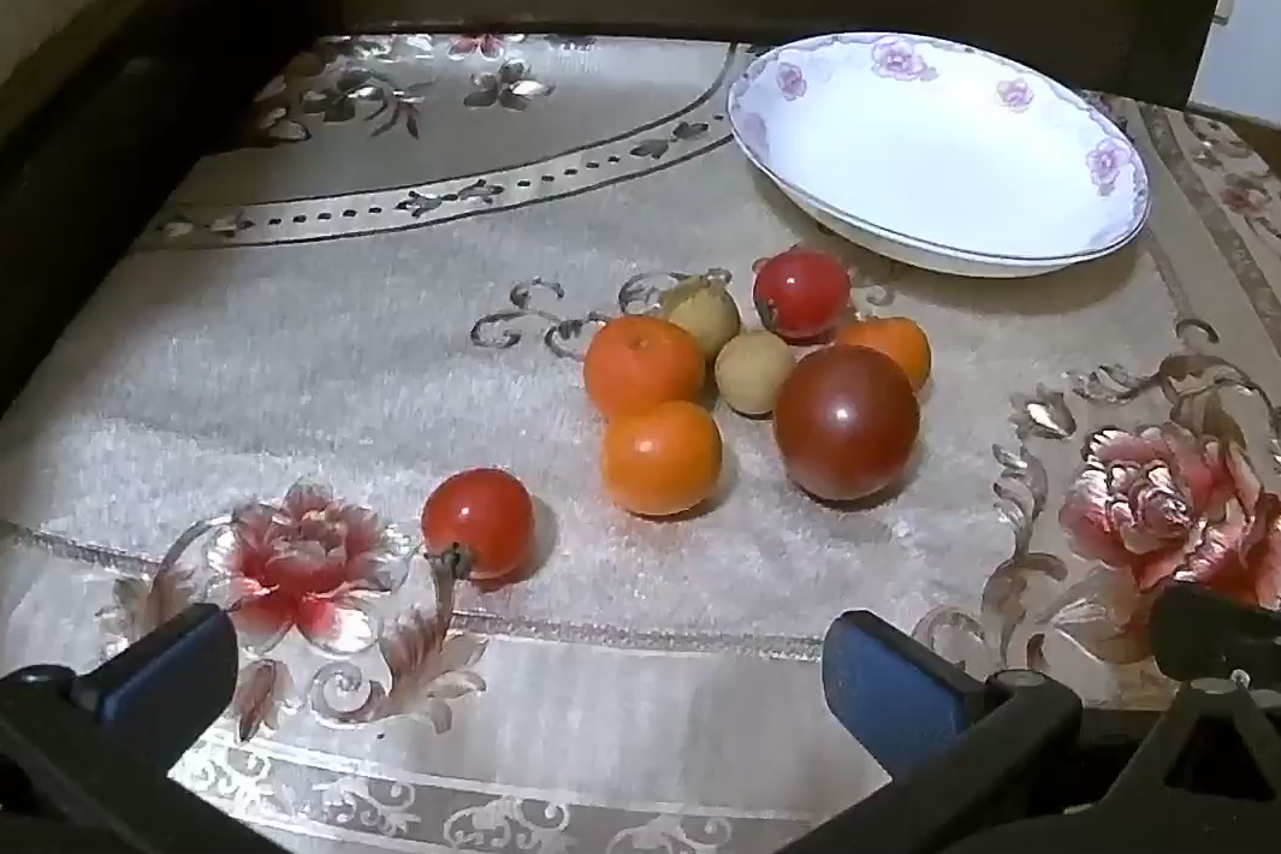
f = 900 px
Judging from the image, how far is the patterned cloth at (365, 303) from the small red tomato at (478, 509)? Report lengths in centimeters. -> 11.9 centimeters
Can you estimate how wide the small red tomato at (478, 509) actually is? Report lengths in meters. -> 0.028 meters
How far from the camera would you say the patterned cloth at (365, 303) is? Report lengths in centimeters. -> 30.9 centimeters
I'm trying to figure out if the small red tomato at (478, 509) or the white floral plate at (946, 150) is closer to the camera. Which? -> The small red tomato
